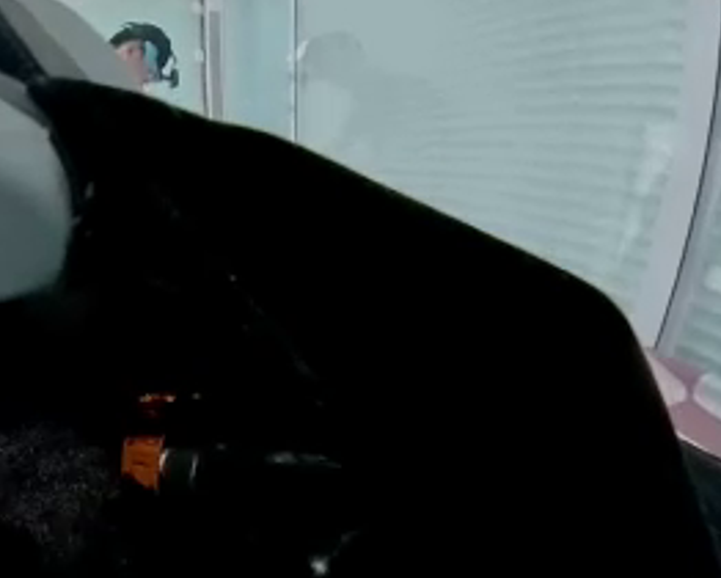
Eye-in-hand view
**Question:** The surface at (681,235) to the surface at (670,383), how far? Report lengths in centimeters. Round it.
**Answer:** About 14 cm.

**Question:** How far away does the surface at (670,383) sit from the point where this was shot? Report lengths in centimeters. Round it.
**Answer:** Roughly 30 cm.

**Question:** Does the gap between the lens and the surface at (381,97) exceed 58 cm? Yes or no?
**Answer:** yes

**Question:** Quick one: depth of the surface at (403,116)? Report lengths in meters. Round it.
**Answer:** Roughly 0.77 m.

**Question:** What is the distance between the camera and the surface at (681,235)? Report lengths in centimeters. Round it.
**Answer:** About 34 cm.

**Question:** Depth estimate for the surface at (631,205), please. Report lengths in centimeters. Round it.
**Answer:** I'd estimate 40 cm.

